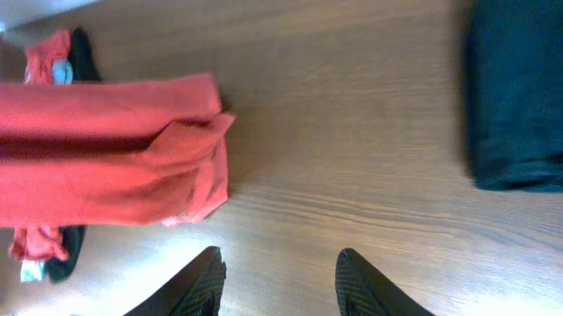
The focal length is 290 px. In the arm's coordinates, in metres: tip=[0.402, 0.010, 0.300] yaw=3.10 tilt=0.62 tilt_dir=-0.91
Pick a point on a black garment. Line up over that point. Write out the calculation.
Black garment: at (515, 35)
Going straight down, the gripper lands at: (377, 190)
Offset right in the picture ≈ 0.133 m
Offset up in the picture ≈ 0.158 m
Picture right, in the arm's axes = (cos(yaw), sin(yaw)) = (cos(3.10), sin(3.10)) = (-0.999, 0.042)
Picture up, in the arm's axes = (-sin(yaw), cos(yaw)) = (-0.042, -0.999)
Move = offset right × picture right + offset up × picture up = 0.133 × (-0.999, 0.042) + 0.158 × (-0.042, -0.999) = (-0.140, -0.152) m
New position = tip + move = (0.402, 0.010) + (-0.140, -0.152) = (0.262, -0.142) m
Length of the move = √((-0.140)² + (-0.152)²) = 0.207 m
Lined up to begin with (within 0.02 m)? 0.207 ≥ 0.02, so no
